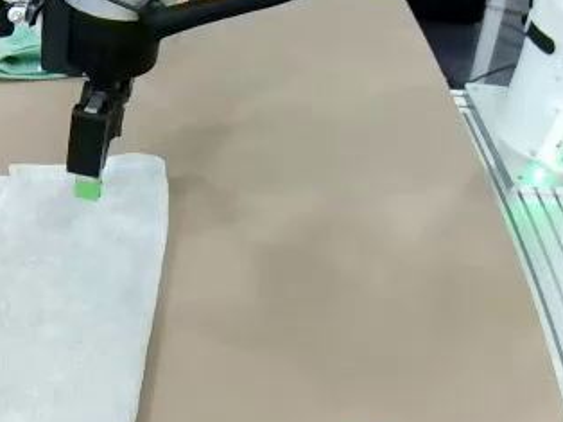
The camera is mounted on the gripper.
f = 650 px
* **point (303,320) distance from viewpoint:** 50.9 centimeters
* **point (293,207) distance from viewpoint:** 60.2 centimeters
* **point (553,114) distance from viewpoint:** 84.3 centimeters
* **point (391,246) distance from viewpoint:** 57.4 centimeters
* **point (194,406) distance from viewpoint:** 44.5 centimeters
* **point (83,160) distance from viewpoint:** 49.4 centimeters
